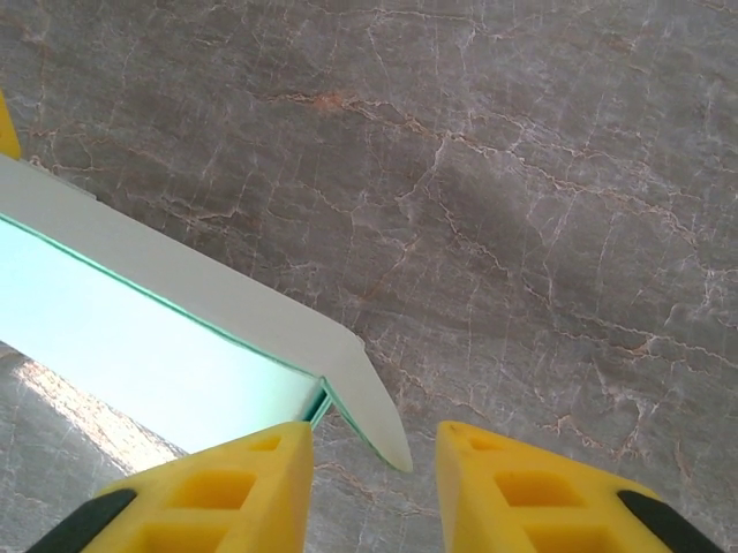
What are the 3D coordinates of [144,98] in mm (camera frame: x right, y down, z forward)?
(-118, -90, 230)

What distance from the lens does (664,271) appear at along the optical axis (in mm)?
220

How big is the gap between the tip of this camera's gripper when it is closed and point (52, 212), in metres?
0.105

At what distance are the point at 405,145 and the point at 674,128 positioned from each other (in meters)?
0.138

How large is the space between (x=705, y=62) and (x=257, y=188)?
0.240 metres

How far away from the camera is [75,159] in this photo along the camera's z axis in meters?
0.226

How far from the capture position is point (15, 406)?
212 mm

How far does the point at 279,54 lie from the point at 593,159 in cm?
16.9

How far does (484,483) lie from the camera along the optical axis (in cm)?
6.6

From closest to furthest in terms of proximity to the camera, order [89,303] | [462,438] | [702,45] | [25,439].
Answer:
[462,438] < [89,303] < [25,439] < [702,45]

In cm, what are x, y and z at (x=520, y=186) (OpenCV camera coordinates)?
(7.3, -4.3, 22.5)

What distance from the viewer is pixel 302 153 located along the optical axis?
22.7 cm

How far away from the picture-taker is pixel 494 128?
22.8 centimetres

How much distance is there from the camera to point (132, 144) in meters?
0.227

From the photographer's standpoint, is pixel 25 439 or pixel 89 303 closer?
pixel 89 303

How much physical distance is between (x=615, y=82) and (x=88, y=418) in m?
0.310

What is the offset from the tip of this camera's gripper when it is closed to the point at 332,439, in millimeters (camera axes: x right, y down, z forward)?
(-20, 43, 117)

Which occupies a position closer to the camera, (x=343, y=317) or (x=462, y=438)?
(x=462, y=438)

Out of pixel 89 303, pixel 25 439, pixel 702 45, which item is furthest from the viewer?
pixel 702 45

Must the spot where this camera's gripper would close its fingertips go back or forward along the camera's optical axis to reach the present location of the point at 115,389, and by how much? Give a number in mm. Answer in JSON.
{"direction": "forward", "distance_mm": 28}

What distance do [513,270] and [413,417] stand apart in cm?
8.6

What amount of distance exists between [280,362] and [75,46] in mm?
229

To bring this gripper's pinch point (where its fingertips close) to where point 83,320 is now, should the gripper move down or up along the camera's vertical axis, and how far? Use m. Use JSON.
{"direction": "up", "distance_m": 0.023}

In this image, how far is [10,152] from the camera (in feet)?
0.480

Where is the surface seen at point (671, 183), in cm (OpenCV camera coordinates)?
(15.0, -4.5, 22.5)

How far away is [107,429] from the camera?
8.31 inches

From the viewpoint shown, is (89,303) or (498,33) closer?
(89,303)
